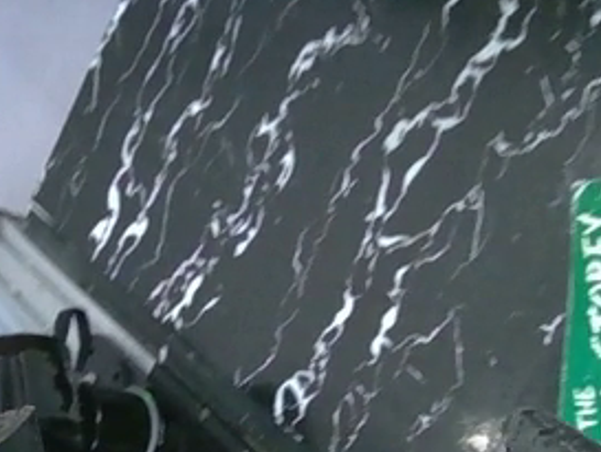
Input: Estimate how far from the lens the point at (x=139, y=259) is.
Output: I'd estimate 28.1 inches.
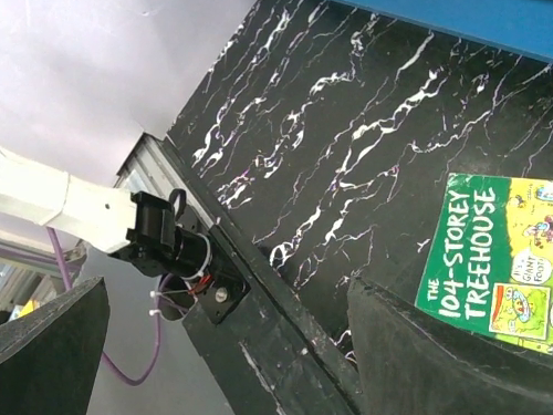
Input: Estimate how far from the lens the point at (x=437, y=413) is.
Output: I'd estimate 3.3 inches.
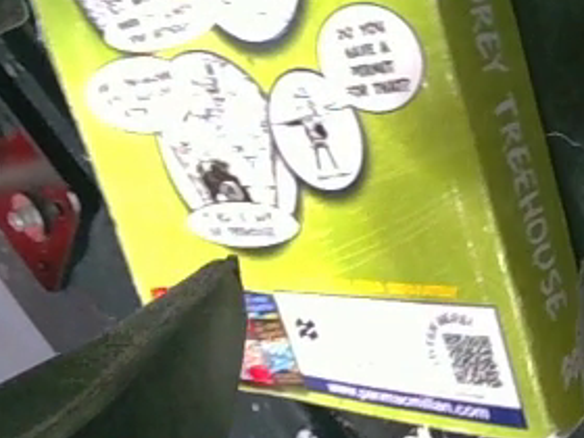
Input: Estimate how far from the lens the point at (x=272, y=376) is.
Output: I'd estimate 9.6 inches.
